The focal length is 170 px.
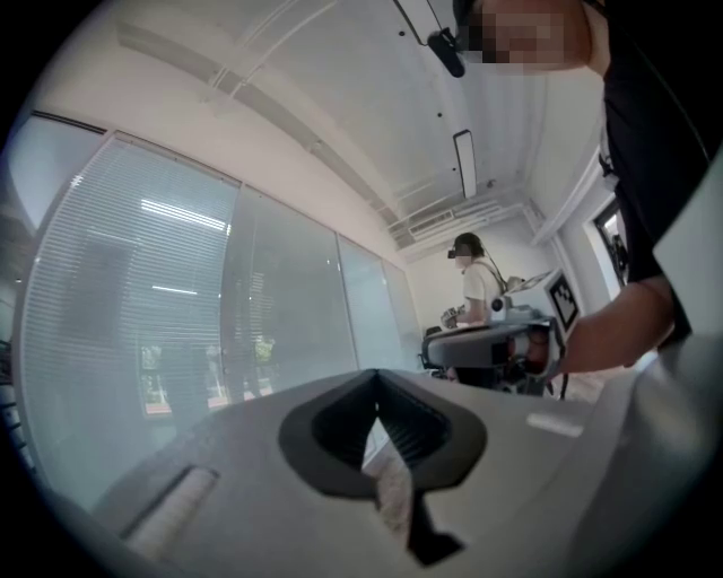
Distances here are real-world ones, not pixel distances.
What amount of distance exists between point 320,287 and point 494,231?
3091 millimetres

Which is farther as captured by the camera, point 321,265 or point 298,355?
point 321,265

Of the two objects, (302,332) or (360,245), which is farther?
(360,245)

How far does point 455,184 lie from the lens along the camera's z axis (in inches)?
97.71

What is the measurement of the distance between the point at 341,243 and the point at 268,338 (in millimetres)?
1235

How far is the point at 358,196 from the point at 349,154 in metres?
0.805

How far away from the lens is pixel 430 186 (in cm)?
254.7

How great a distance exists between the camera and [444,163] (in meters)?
2.116

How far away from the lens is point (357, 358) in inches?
54.38

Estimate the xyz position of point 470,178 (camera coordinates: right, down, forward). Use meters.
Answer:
(1.315, -1.349, 1.741)

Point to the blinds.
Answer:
(136, 316)

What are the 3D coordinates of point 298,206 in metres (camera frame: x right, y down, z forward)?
(-0.608, -0.726, 1.406)

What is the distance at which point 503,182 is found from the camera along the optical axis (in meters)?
2.198

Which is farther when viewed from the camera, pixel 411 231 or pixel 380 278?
pixel 411 231

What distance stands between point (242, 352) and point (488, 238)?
140.73 inches

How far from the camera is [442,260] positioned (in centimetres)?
304.0

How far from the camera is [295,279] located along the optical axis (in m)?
1.143

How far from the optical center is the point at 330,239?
1.631m
